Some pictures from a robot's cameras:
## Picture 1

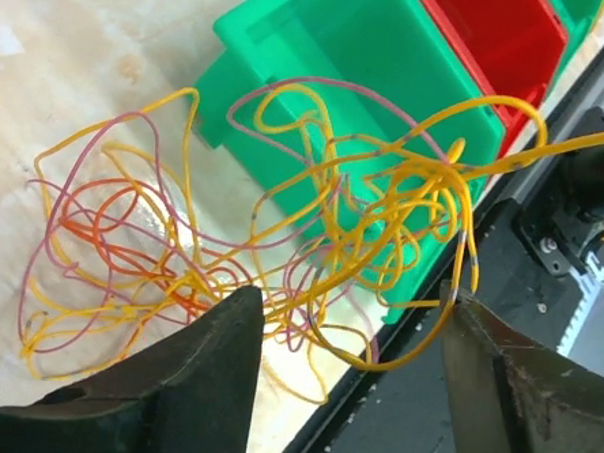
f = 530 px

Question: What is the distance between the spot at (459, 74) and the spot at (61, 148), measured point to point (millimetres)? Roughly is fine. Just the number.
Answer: 212

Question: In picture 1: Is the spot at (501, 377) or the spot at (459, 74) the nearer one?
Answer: spot at (501, 377)

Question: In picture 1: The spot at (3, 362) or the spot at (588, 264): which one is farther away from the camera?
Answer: spot at (588, 264)

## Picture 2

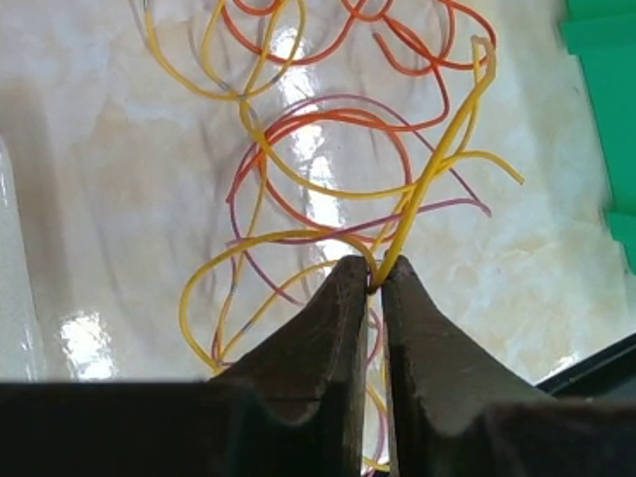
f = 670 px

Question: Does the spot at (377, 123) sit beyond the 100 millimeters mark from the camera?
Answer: Yes.

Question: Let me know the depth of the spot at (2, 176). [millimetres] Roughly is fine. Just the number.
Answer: 176

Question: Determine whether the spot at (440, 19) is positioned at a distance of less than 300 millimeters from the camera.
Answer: Yes.

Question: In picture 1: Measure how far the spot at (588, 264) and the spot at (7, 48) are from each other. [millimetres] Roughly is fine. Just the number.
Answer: 458

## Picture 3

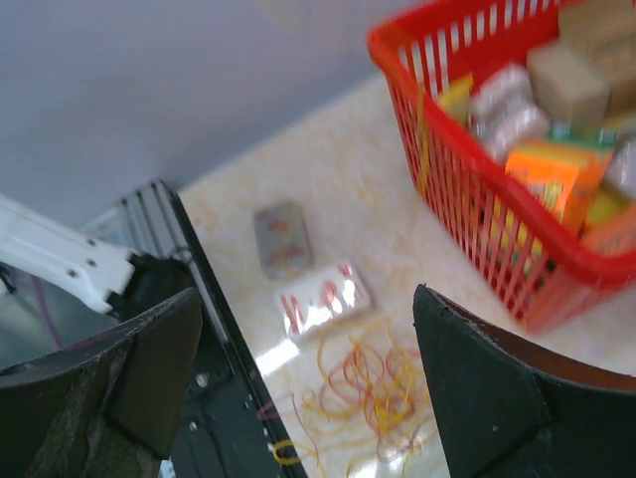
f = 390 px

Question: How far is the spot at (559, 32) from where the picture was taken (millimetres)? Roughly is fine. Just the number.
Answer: 448

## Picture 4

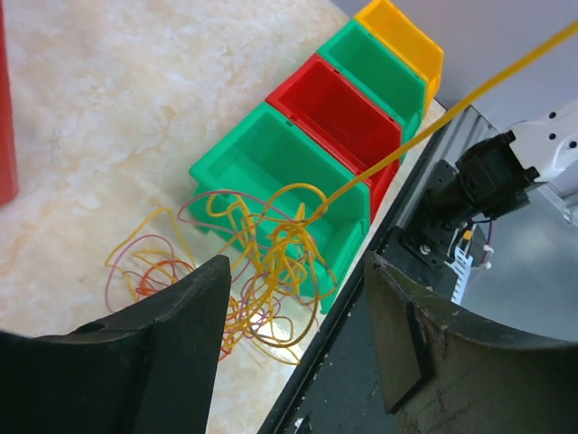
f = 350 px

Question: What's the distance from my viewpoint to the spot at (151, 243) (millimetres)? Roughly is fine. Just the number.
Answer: 326

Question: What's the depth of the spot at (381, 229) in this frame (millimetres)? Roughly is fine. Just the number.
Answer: 467

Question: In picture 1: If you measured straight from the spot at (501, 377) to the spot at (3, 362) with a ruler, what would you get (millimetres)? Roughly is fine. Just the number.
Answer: 221

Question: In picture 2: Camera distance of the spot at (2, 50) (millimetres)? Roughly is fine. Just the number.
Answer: 196

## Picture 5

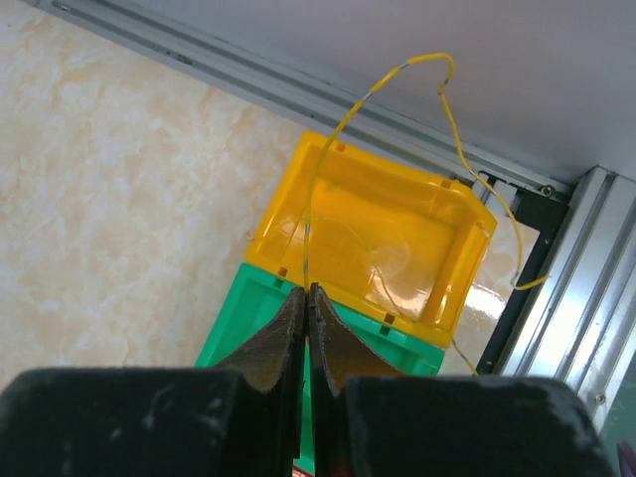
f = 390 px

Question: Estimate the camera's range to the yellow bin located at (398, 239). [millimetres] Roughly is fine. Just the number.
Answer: 374

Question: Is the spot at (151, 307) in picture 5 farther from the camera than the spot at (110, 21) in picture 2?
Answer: Yes.

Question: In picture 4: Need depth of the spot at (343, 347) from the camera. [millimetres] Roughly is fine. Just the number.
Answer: 366

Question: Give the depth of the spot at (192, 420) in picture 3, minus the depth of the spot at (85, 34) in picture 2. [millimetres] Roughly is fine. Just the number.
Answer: 257

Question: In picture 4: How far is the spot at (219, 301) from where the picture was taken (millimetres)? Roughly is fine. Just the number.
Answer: 128

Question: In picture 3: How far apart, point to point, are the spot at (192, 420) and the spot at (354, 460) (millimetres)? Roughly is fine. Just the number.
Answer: 196

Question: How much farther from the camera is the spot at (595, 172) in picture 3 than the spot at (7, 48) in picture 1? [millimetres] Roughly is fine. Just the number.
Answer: 116

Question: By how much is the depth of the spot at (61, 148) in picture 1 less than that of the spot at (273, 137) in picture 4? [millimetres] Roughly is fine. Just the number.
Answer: 107

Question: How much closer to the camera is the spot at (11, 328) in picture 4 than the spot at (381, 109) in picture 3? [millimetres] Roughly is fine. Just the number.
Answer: 420

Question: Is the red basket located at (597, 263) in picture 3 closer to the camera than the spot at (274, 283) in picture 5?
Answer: Yes.

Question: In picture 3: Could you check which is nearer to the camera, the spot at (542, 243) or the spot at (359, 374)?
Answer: spot at (542, 243)

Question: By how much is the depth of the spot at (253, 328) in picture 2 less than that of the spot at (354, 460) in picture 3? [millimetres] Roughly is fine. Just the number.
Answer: 165

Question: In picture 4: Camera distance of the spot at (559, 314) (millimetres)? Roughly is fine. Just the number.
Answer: 547

